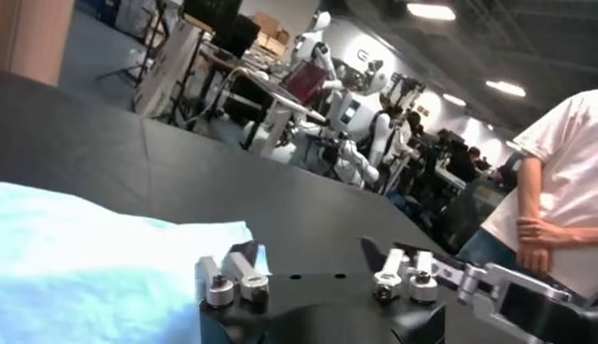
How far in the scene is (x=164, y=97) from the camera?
2343 millimetres

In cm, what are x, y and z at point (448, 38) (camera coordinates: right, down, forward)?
(302.3, -271.9, 616.1)

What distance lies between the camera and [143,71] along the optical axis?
123.89 inches

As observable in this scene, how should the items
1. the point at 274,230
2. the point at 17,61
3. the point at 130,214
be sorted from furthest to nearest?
the point at 17,61 → the point at 274,230 → the point at 130,214

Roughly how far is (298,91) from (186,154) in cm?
149.6

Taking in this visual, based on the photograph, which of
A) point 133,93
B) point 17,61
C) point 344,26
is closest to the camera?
point 17,61

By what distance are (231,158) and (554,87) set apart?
23.185 feet

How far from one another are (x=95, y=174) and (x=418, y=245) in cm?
61.3

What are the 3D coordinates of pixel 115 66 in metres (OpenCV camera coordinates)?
(-2.084, -1.204, 3.443)

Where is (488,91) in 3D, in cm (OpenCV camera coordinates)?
(392.4, -170.8, 633.1)

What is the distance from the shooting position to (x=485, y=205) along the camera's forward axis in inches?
70.67

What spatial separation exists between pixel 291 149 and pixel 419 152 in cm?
165.0

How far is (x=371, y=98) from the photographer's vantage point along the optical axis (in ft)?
6.659

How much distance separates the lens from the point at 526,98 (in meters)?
6.067

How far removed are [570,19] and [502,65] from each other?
5.500 ft

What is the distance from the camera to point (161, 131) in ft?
1.675

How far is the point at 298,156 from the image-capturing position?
3.956m

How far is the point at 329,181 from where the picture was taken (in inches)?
29.13

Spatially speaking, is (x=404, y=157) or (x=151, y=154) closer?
(x=151, y=154)

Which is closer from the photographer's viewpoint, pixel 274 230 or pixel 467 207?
pixel 274 230

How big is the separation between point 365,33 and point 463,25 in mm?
1901

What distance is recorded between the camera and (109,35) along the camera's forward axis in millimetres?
4541

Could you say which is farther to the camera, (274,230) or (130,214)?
(274,230)
